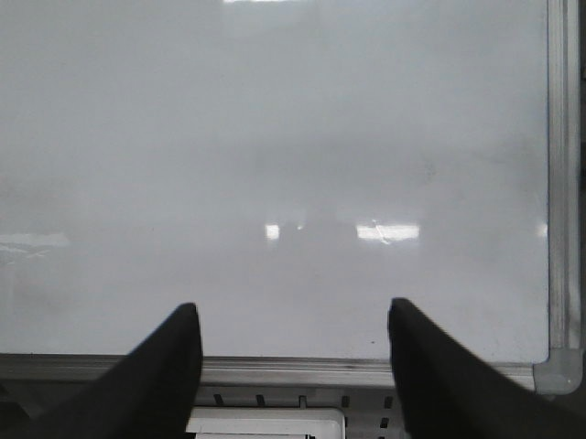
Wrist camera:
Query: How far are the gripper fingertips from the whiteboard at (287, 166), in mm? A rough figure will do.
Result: Roughly 199 mm
